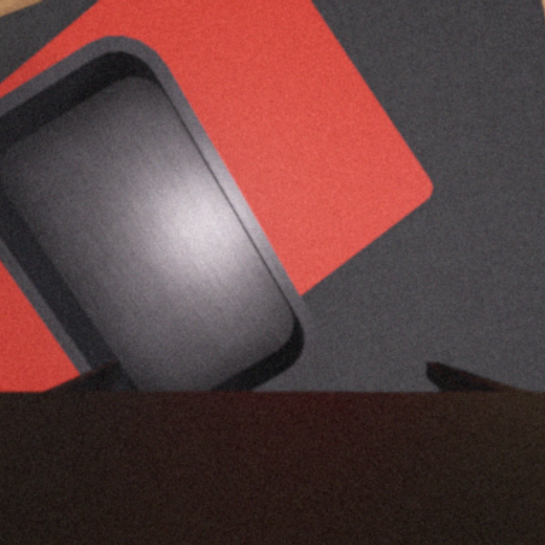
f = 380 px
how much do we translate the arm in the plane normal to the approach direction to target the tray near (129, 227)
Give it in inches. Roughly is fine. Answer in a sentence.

The offset is 3 in left and 2 in up.

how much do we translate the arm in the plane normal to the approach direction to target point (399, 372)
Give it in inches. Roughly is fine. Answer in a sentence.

The offset is 4 in right and 2 in down.

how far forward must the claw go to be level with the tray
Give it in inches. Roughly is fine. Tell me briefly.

5 in ahead.

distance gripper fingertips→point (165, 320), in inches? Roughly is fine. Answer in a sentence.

That's about 6 in.

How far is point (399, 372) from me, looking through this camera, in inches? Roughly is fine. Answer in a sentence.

The depth is 11 in.

